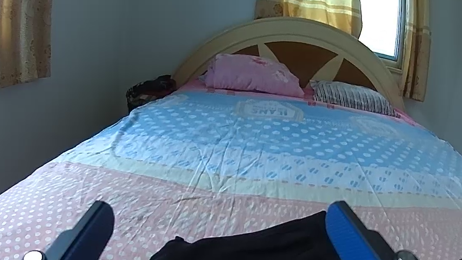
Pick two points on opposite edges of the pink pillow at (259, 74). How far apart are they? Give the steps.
Real span ≈ 57.0 cm
Endpoints: (208, 69), (297, 78)
Span in the image = √((297 - 208)² + (78 - 69)²) = 89 px
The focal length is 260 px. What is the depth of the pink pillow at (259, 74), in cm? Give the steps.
Depth = focal length · real span / span in the image = 260 · 57.0 / 89 = 166.5 cm
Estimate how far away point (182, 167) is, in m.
0.606
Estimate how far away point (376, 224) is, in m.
0.421
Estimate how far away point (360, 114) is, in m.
1.317
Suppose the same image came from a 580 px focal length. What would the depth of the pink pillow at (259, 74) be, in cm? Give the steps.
Depth = focal length · real span / span in the image = 580 · 57.0 / 89 = 371.5 cm
